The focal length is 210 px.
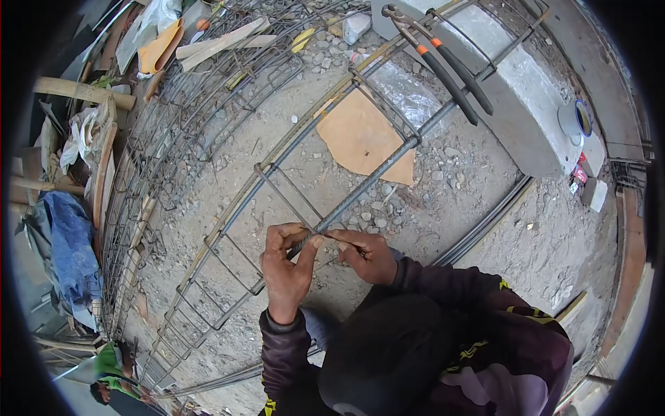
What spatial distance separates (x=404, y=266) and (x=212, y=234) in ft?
1.14

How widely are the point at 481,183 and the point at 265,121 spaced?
2.060ft

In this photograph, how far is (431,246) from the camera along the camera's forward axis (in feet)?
1.76

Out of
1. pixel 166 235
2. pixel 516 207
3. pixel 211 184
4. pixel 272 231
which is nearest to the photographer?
pixel 272 231

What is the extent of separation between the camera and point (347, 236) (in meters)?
0.33

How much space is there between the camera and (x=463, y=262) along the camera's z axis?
522mm

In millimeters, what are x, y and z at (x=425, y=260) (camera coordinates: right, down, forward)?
(253, 131, 548)

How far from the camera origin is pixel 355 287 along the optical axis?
0.59m

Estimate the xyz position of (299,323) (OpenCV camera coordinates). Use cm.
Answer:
(-5.5, 17.0, 29.5)

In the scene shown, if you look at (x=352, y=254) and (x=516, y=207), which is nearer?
(x=352, y=254)

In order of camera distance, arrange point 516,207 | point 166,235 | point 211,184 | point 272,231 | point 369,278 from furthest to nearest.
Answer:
point 166,235, point 211,184, point 516,207, point 369,278, point 272,231

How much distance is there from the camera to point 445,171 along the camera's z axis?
19.85 inches

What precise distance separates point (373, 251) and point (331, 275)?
306 mm

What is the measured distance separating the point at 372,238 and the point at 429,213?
0.28m

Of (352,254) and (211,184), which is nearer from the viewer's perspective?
(352,254)

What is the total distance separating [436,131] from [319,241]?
1.244 ft

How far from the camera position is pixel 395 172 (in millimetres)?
520

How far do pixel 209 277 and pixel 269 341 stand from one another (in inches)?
22.18

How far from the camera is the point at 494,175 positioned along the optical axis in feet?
1.53

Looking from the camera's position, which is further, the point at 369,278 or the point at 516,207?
the point at 516,207

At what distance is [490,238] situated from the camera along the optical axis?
49.4 centimetres

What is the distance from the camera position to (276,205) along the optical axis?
589mm

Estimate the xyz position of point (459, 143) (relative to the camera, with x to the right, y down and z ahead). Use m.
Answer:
(0.333, -0.187, 0.478)
